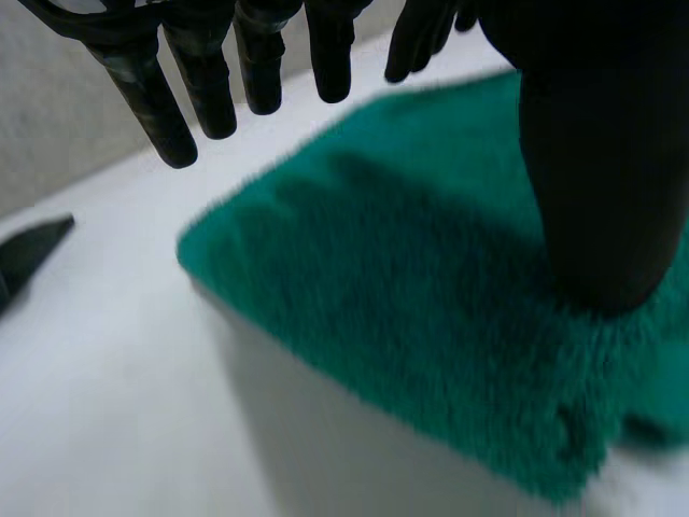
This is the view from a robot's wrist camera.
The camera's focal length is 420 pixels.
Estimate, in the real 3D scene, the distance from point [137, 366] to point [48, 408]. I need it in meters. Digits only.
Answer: 0.044
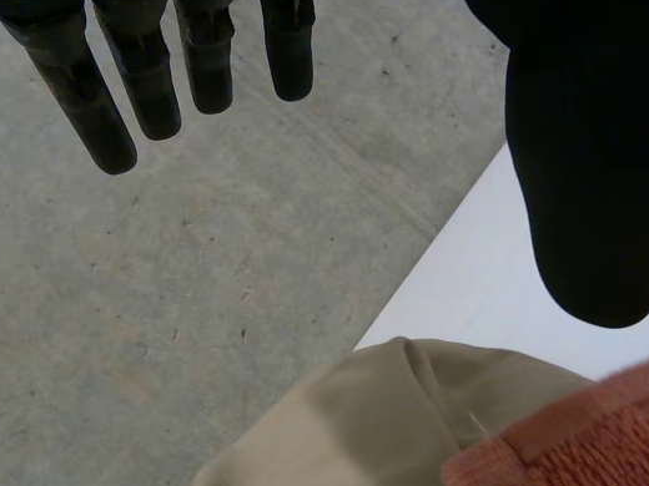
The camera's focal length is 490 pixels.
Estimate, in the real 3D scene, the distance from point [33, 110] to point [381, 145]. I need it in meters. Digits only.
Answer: 0.341
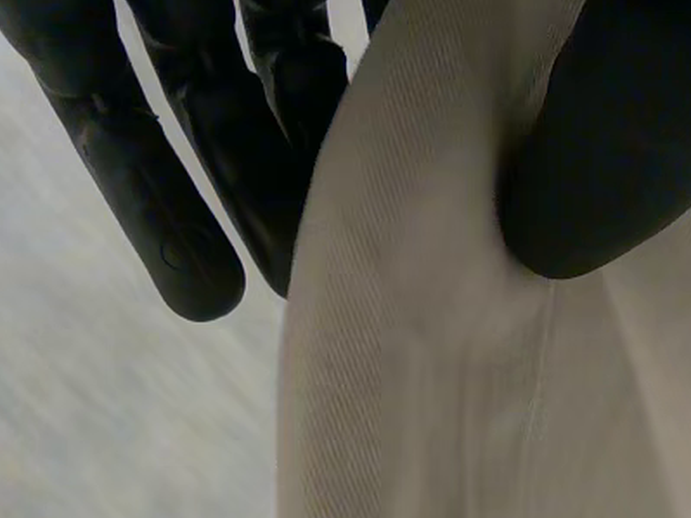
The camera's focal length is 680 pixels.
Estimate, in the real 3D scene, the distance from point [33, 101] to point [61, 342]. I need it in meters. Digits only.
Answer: 0.187
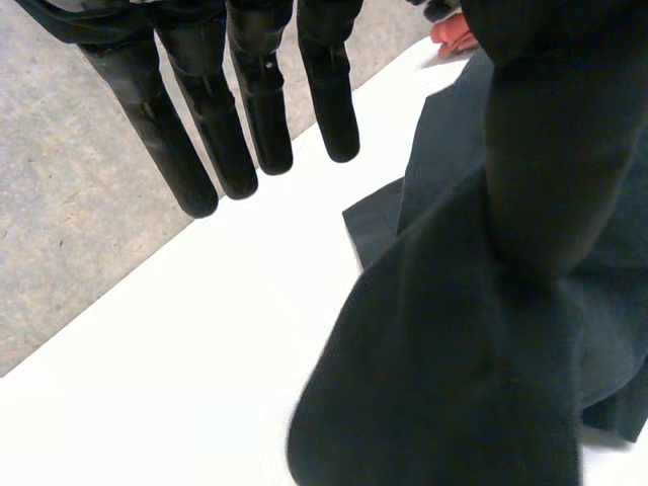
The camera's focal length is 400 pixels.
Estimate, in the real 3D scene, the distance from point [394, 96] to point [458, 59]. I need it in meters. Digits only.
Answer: 0.116
